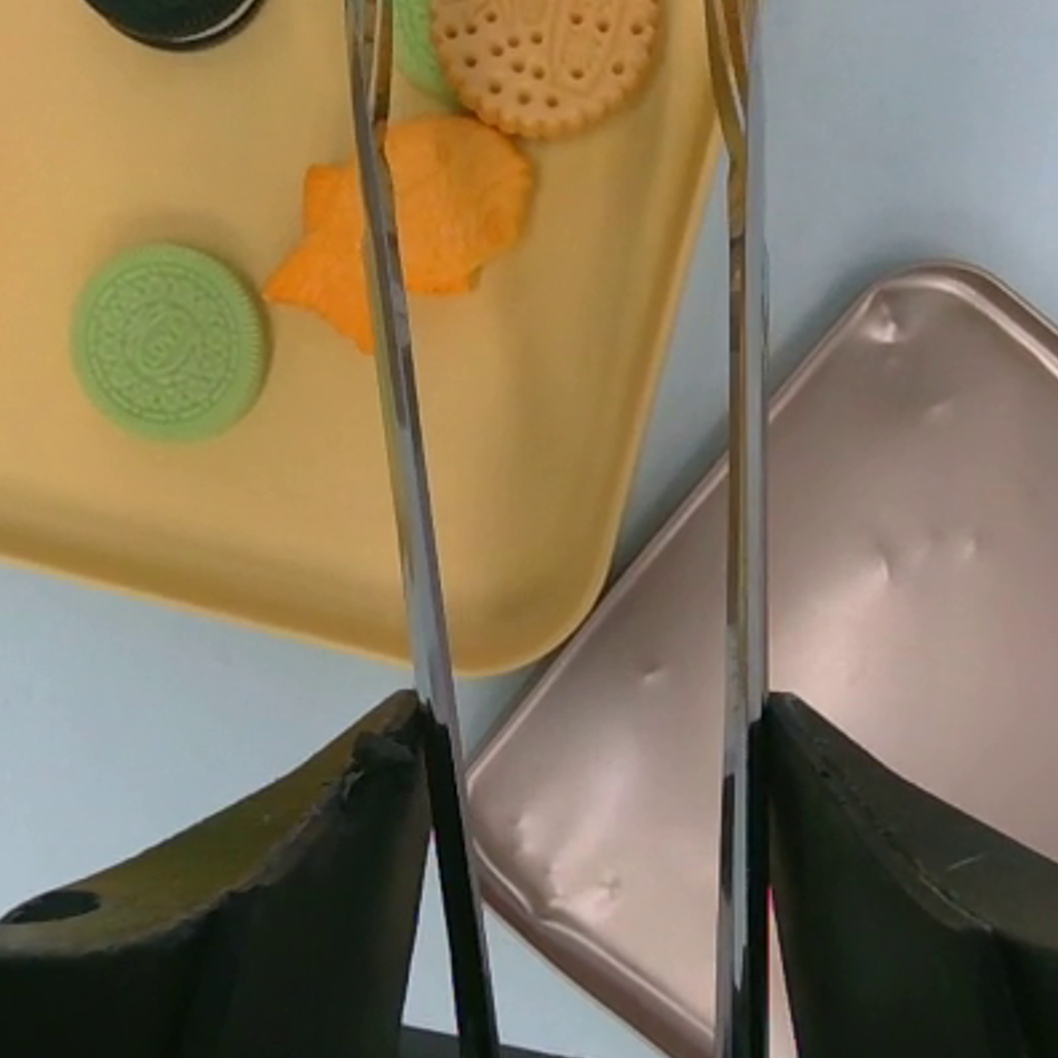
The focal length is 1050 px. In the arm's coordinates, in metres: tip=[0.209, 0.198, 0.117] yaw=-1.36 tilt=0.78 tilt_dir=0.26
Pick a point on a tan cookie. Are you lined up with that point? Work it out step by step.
Tan cookie: at (546, 30)
Spot straight below the gripper: (618, 624)
Error right in the picture ≈ -0.013 m
Error up in the picture ≈ 0.124 m
Picture right, in the arm's axes = (cos(yaw), sin(yaw)) = (cos(-1.36), sin(-1.36)) = (0.209, -0.978)
Picture up, in the arm's axes = (-sin(yaw), cos(yaw)) = (0.978, 0.209)
Move = error right * picture right + error up * picture up = -0.013 * (0.209, -0.978) + 0.124 * (0.978, 0.209) = (0.119, 0.039) m
Target = tip + move = (0.209, 0.198) + (0.119, 0.039) = (0.328, 0.237) m
Distance to move = sqrt(0.119^2 + 0.039^2) = 0.125 m
Lined up (within 0.02 m)? 0.125 >= 0.02, so no
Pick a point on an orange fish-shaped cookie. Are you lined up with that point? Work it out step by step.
Orange fish-shaped cookie: at (404, 217)
Spot straight below the gripper: (618, 624)
Error right in the picture ≈ -0.045 m
Error up in the picture ≈ 0.088 m
Picture right, in the arm's axes = (cos(yaw), sin(yaw)) = (cos(-1.36), sin(-1.36)) = (0.209, -0.978)
Picture up, in the arm's axes = (-sin(yaw), cos(yaw)) = (0.978, 0.209)
Move = error right * picture right + error up * picture up = -0.045 * (0.209, -0.978) + 0.088 * (0.978, 0.209) = (0.077, 0.062) m
Target = tip + move = (0.209, 0.198) + (0.077, 0.062) = (0.286, 0.260) m
Distance to move = sqrt(0.077^2 + 0.062^2) = 0.099 m
Lined up (within 0.02 m)? 0.099 >= 0.02, so no
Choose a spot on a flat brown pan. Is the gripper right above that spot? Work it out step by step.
Flat brown pan: at (1019, 645)
Spot straight below the gripper: (618, 624)
Error right in the picture ≈ 0.095 m
Error up in the picture ≈ -0.006 m
Picture right, in the arm's axes = (cos(yaw), sin(yaw)) = (cos(-1.36), sin(-1.36)) = (0.209, -0.978)
Picture up, in the arm's axes = (-sin(yaw), cos(yaw)) = (0.978, 0.209)
Move = error right * picture right + error up * picture up = 0.095 * (0.209, -0.978) + (-0.006) * (0.978, 0.209) = (0.014, -0.094) m
Target = tip + move = (0.209, 0.198) + (0.014, -0.094) = (0.223, 0.104) m
Distance to move = sqrt(0.014^2 + (-0.094)^2) = 0.095 m
Lined up (within 0.02 m)? 0.095 >= 0.02, so no
